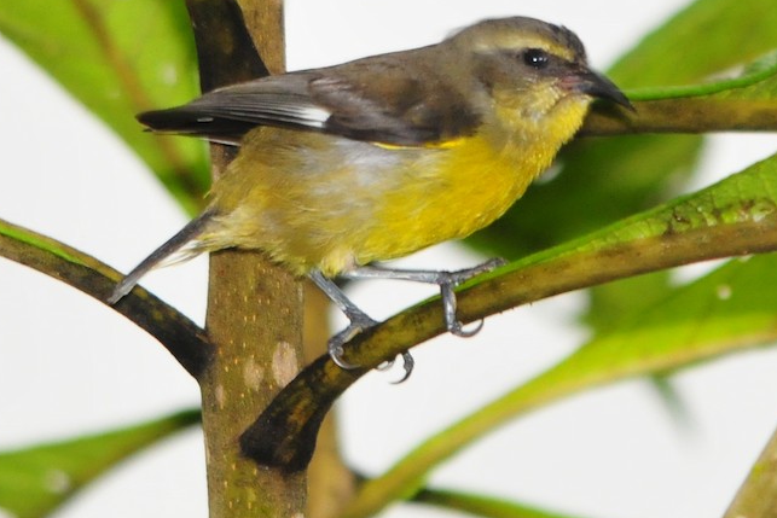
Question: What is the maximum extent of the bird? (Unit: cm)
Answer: 11.5 centimetres.

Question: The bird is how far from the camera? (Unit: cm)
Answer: 52.2 centimetres.

